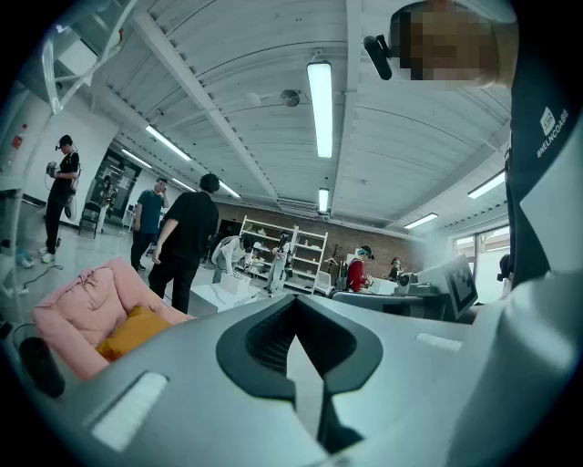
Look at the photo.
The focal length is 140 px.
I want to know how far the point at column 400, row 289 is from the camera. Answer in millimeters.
Roughly 163 mm from the viewpoint.
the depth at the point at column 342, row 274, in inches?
72.4 in, roughly.
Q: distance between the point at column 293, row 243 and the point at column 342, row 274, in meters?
Looks like 2.921 m.
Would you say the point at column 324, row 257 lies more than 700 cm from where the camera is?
No
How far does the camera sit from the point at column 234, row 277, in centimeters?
The depth is 171.0 cm.
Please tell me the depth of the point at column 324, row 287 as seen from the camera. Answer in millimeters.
Approximately 3537 mm.
